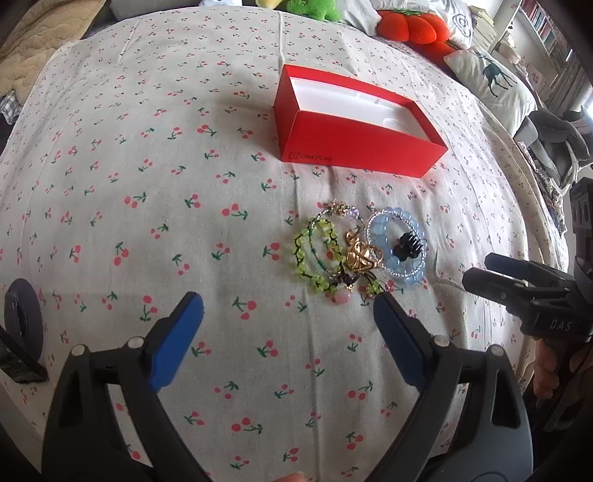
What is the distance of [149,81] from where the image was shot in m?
0.207

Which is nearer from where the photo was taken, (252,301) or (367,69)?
(252,301)

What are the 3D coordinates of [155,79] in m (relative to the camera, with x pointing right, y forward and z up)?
(-0.170, 0.210, 0.201)

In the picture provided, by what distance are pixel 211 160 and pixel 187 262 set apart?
0.087 metres

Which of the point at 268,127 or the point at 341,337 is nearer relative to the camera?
the point at 341,337

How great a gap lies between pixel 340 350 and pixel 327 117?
0.167m

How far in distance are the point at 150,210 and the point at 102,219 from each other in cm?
4.4

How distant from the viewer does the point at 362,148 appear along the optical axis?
190mm

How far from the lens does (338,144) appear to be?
18.4 centimetres

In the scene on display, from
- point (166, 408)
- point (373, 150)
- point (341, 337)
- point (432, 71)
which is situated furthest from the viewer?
point (432, 71)

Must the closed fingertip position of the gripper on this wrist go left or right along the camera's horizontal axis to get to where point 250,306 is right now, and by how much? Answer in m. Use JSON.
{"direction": "left", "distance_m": 0.023}

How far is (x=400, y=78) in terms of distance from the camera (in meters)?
0.360

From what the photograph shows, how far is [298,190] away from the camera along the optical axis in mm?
185

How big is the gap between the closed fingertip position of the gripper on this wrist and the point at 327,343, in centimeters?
4.6

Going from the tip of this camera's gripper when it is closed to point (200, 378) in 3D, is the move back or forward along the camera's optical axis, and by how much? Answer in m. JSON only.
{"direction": "back", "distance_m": 0.022}

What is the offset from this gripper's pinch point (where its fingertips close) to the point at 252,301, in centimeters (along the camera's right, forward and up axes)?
(-2.1, 0.9, -0.9)

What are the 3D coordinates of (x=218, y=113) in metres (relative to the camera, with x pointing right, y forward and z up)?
(-0.068, 0.198, 0.120)

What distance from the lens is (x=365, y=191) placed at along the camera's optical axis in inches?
8.06

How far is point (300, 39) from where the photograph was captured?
0.307 metres

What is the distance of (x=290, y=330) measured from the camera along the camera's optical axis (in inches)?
5.32

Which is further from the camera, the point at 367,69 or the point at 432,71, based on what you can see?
the point at 432,71

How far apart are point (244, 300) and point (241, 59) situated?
12.34 inches

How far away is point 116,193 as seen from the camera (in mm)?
144

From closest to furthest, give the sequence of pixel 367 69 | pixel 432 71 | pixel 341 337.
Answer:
pixel 341 337, pixel 367 69, pixel 432 71

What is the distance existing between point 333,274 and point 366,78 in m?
0.359

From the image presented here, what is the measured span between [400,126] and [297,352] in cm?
24.6

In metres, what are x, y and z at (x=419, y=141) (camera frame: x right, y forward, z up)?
(0.130, 0.181, 0.090)
